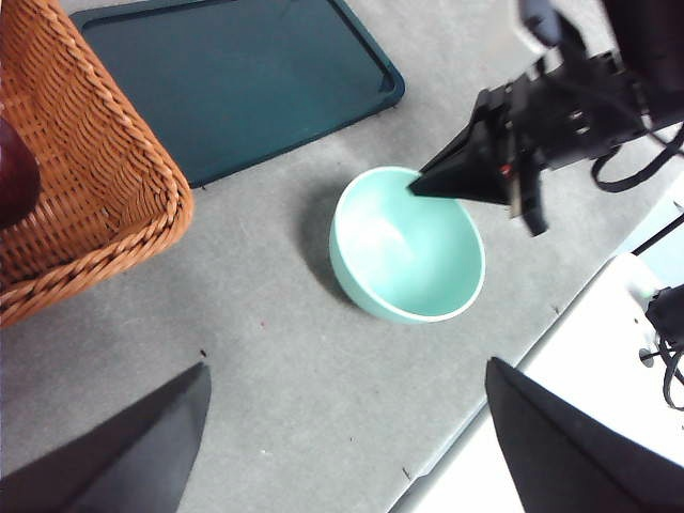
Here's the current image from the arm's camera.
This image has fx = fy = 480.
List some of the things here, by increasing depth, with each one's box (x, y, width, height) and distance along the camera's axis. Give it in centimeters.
1. dark red onion: [0, 118, 41, 111]; 25.8 cm
2. brown wicker basket: [0, 0, 192, 326]; 30.6 cm
3. dark green tray: [72, 0, 332, 187]; 40.0 cm
4. mint green bowl: [329, 167, 156, 157]; 40.9 cm

